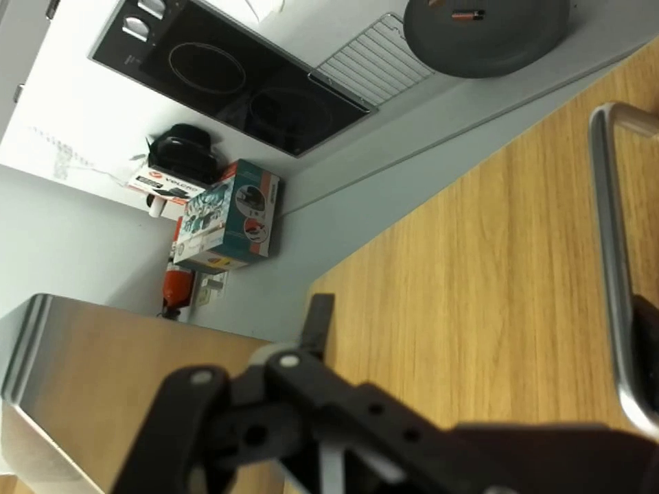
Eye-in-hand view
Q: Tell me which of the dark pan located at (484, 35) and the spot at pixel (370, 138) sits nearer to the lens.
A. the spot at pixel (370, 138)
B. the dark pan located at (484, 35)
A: B
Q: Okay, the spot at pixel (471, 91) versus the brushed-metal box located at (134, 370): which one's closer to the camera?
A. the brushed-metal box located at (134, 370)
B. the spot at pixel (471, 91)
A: A
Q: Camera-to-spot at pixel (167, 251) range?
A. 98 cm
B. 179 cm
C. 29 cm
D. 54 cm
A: B
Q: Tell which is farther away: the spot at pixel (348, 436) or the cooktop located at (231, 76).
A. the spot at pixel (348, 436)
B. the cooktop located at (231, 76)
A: B
